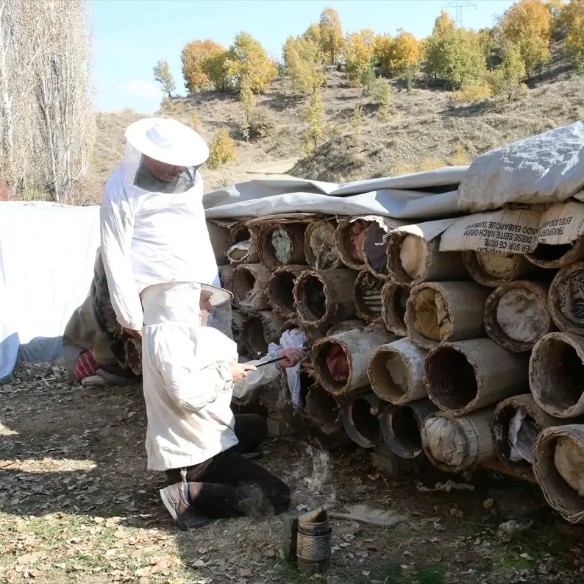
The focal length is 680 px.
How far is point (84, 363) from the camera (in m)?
6.230
